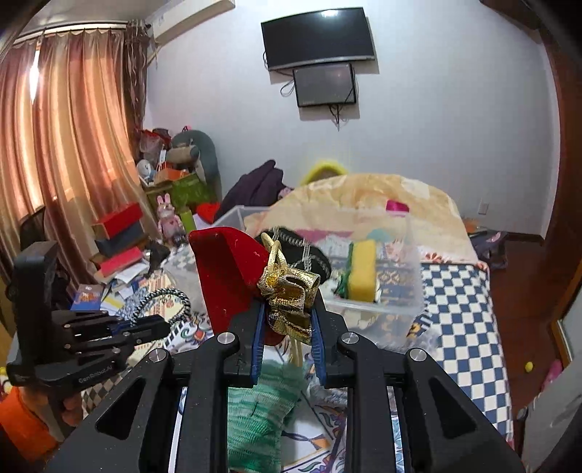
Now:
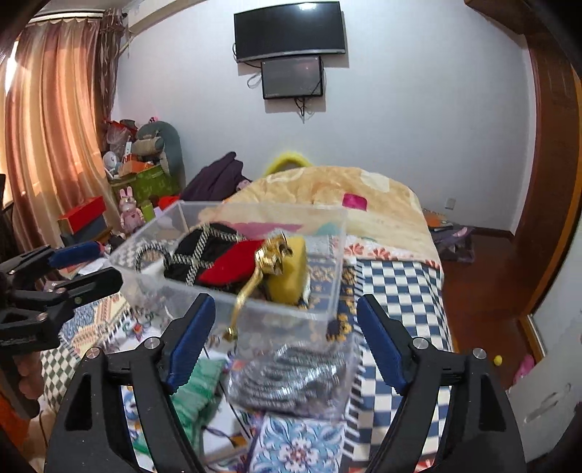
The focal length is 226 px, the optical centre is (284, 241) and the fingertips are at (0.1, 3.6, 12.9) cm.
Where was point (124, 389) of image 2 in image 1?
[183, 391]
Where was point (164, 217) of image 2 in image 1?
[225, 221]
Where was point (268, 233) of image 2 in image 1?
[322, 239]
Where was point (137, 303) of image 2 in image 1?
[197, 309]
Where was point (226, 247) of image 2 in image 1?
[295, 251]
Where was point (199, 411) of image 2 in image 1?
[285, 416]
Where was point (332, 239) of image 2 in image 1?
[385, 246]
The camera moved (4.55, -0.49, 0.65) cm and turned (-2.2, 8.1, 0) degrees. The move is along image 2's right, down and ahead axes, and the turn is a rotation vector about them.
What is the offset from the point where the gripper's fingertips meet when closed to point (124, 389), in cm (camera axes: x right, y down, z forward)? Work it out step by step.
Match in image 1: (183, 391)
Lens distortion: too large to triangulate
Estimated depth ≈ 14.7 cm
Right of the camera ≈ -16.2 cm
Down from the camera ≈ 15.0 cm
Offset = (right, down, depth) - fingertips = (-16.2, 15.0, 14.7) - (0.1, 3.6, 12.9) = (-16.3, 11.4, 1.8) cm
Between the fingers? no
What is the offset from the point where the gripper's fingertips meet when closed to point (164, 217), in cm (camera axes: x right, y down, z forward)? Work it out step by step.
Match in image 1: (225, 221)
Lens distortion: too large to triangulate
Estimated depth ≈ 29.6 cm
Right of the camera ≈ -17.5 cm
Down from the camera ≈ -3.6 cm
Offset = (right, down, depth) - fingertips = (-17.5, -3.6, 29.6) - (0.1, 3.6, 12.9) = (-17.6, -7.2, 16.7) cm
Between the fingers? no
